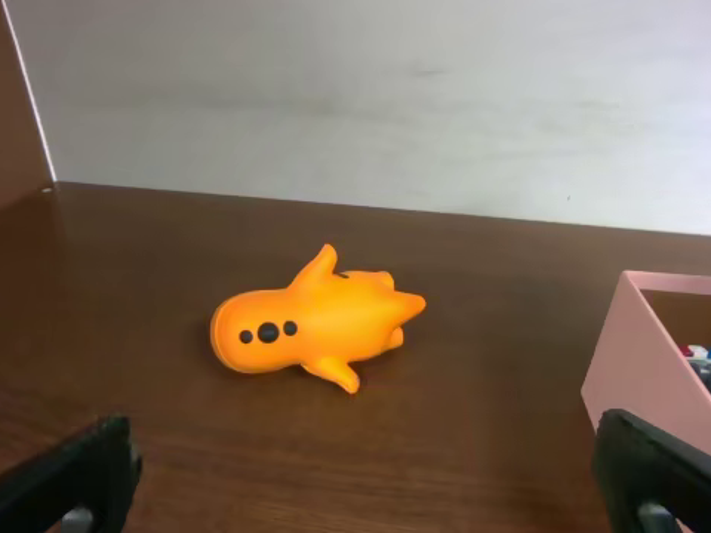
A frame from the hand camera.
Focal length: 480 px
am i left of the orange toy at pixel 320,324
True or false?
false
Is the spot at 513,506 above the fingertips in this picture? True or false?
False.
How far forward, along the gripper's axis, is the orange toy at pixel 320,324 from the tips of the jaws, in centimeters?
20.2 cm in the pointing direction.
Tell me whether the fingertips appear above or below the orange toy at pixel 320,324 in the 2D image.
The fingertips appear below the orange toy at pixel 320,324 in the 2D image.
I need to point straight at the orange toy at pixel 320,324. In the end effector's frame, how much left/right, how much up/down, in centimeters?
It's 3.3 cm left and 10.4 cm down.
